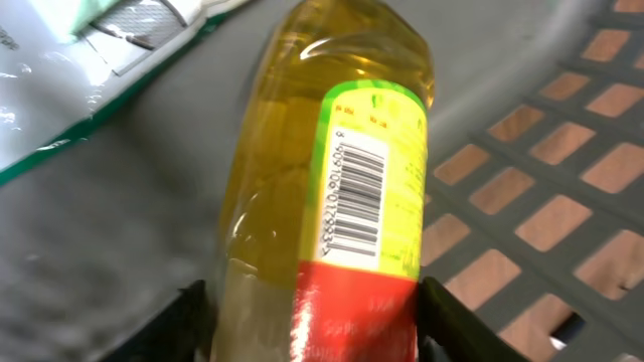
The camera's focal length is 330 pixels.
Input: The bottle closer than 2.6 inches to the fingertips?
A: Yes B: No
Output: A: Yes
